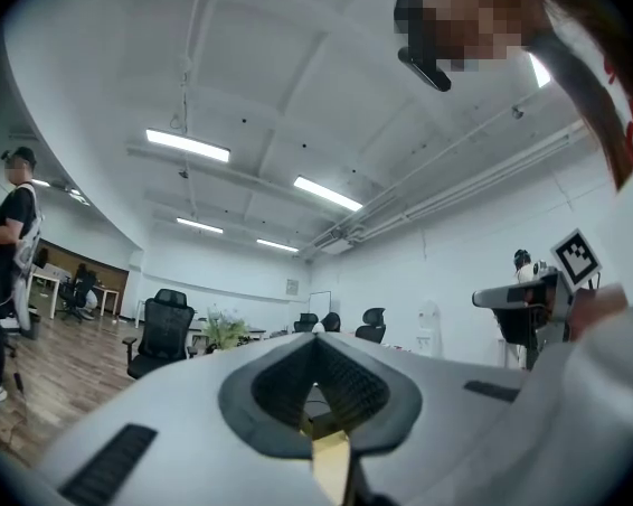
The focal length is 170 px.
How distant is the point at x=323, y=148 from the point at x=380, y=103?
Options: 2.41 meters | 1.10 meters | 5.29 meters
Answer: 1.10 meters
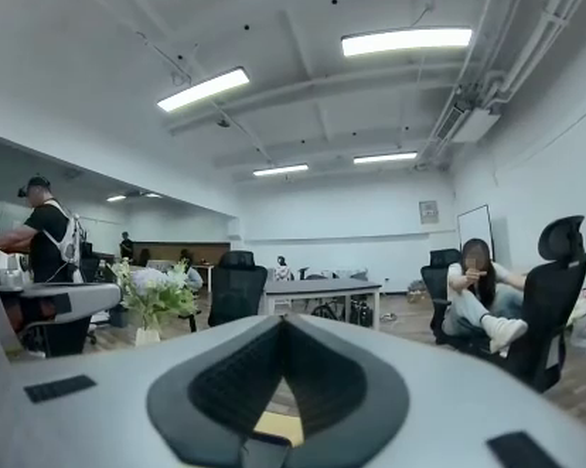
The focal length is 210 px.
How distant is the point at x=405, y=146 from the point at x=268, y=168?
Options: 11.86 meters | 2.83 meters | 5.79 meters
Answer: 2.83 meters
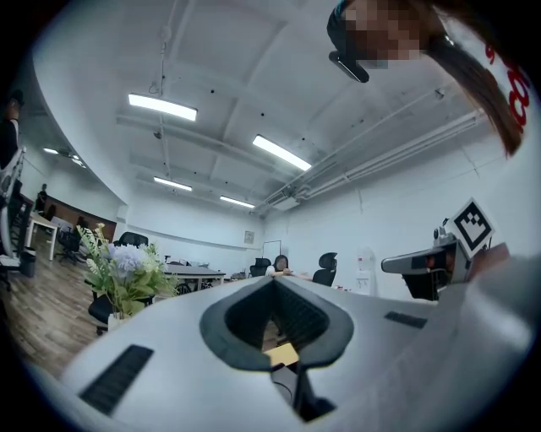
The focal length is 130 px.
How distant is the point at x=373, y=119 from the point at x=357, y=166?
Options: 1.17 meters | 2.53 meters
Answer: 1.17 meters
